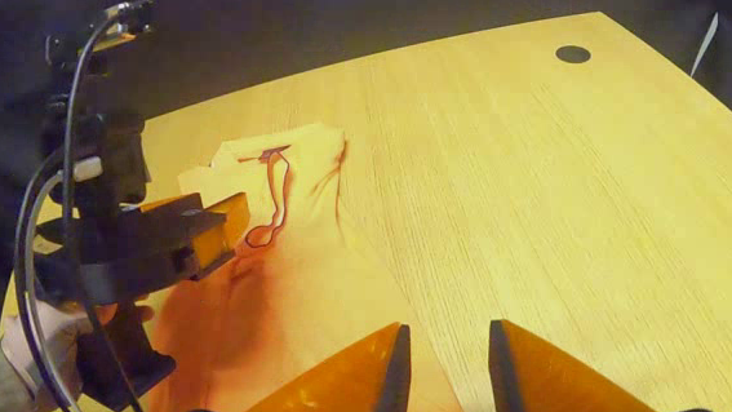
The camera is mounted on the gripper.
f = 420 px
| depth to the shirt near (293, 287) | 0.37 m. |
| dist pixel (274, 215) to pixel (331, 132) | 0.15 m. |
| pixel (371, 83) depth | 0.61 m. |
